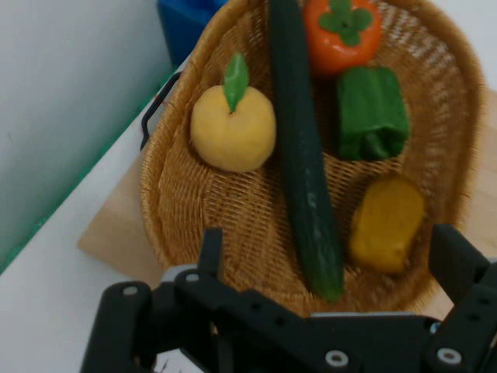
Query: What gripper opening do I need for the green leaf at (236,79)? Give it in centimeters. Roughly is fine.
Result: ~2 centimeters
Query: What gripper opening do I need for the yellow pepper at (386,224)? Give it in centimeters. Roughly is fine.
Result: ~5 centimeters
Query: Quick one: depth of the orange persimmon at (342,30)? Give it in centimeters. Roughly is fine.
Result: ~45 centimeters
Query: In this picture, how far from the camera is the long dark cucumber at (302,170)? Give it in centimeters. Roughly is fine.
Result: ~40 centimeters
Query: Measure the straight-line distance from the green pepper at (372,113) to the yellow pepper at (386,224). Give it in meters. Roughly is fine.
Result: ~0.10 meters
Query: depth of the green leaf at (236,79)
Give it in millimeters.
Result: ~417 millimeters
